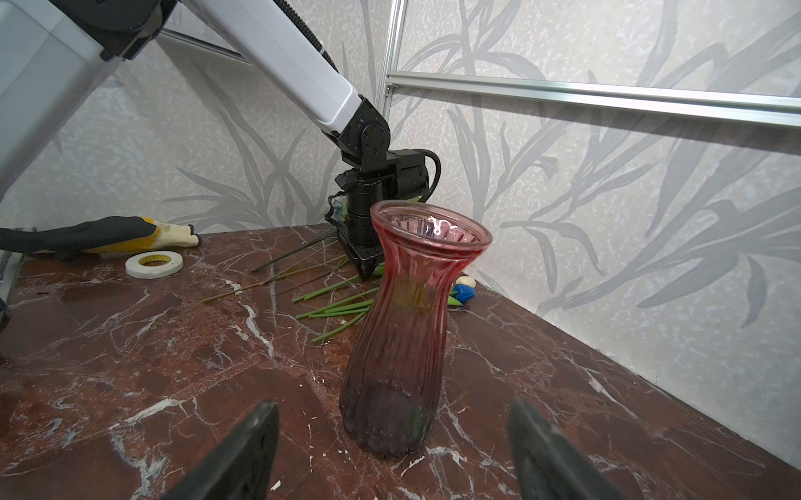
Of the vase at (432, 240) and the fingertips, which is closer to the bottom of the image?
the fingertips
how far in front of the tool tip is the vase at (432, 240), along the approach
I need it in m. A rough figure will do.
~0.11 meters
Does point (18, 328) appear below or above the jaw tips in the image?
above
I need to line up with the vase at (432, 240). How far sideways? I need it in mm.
right 30 millimeters
